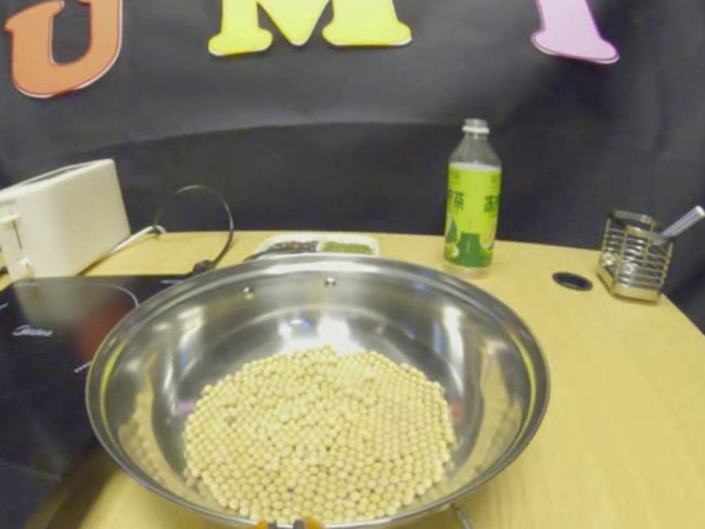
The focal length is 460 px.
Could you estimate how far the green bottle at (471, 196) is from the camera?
511 millimetres.
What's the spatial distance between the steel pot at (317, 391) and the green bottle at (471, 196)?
roughly 330 millimetres
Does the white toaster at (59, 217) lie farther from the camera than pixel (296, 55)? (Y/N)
N
